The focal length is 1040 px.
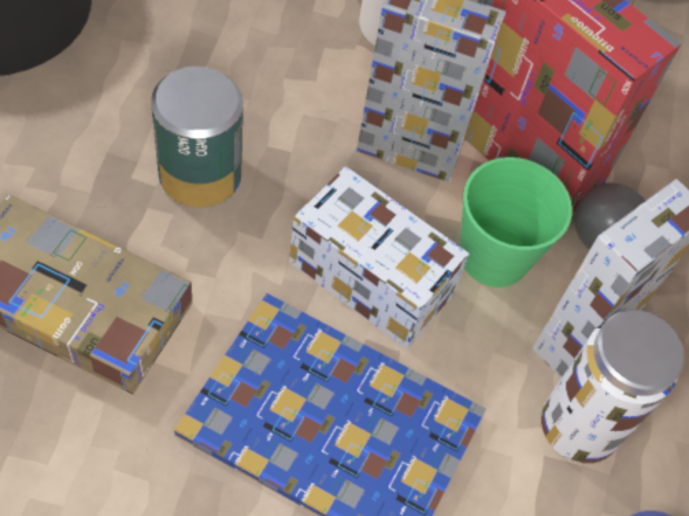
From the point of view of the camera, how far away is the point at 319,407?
826 millimetres

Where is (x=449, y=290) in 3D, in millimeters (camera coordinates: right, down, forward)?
(89, 28, 873)

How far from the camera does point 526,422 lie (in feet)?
2.789

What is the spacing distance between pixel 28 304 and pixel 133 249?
0.112 meters

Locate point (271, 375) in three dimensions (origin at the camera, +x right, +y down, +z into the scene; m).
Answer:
(-0.058, 0.095, 0.835)

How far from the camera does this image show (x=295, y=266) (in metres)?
0.902

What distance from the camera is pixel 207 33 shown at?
1028mm

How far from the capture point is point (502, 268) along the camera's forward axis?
87.3 centimetres

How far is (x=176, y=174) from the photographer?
2.898 ft

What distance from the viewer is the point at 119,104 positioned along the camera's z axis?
0.973 metres

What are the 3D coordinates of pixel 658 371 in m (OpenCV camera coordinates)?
(0.217, 0.079, 0.714)

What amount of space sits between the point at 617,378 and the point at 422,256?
0.637 feet

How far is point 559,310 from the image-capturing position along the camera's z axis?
818 mm

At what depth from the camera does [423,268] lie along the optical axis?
2.716 ft
